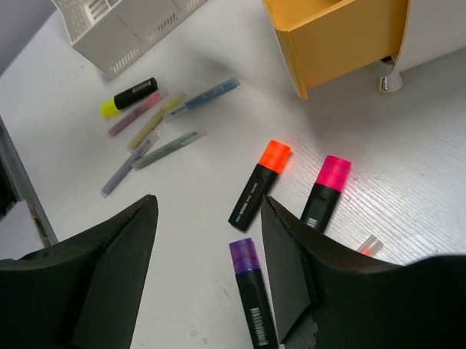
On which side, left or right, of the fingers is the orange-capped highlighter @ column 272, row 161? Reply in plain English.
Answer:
Right, that's it.
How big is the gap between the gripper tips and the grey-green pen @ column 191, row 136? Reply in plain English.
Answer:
It's 26.1 cm.
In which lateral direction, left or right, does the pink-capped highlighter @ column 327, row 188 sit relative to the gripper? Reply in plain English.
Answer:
Right!
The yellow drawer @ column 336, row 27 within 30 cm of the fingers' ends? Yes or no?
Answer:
Yes
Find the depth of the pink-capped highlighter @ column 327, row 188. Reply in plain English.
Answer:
That's 29.3 cm.
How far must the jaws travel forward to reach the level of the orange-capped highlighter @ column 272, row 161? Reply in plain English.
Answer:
13.4 cm more.
